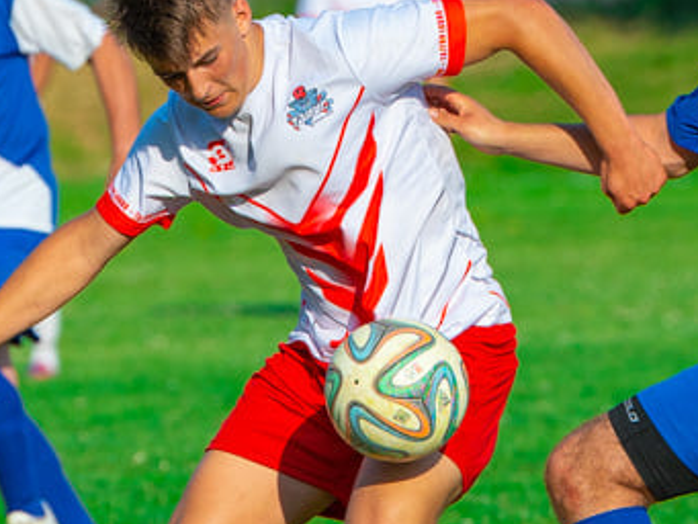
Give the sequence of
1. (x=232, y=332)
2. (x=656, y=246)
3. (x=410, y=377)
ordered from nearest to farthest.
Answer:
(x=410, y=377) → (x=232, y=332) → (x=656, y=246)

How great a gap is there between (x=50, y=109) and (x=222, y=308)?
1377 inches

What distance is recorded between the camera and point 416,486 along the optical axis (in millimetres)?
10359

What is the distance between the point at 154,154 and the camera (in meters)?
10.6

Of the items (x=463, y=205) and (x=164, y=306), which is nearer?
(x=463, y=205)

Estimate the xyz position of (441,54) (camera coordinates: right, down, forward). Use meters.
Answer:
(0.20, -0.46, 10.40)

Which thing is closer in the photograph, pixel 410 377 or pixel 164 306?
pixel 410 377

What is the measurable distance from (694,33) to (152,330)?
1770 inches

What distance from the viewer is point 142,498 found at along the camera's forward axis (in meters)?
20.1

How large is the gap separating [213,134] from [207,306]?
25.1 meters

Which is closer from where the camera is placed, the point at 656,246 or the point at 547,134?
the point at 547,134

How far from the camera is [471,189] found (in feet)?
194

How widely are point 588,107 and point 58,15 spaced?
7.46 metres

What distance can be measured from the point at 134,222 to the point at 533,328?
2030 centimetres

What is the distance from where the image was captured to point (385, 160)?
10404 mm

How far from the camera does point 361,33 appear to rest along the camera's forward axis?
10449mm

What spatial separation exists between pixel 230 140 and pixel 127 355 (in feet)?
64.9

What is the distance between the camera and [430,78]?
10.6 m

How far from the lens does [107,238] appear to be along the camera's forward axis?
10.8 meters

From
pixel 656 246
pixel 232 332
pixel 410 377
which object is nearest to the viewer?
pixel 410 377

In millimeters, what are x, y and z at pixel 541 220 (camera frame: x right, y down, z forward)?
(2022, -441, 49656)

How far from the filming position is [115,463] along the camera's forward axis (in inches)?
859

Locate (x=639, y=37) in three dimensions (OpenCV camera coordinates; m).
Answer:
(4.82, -3.72, 78.42)
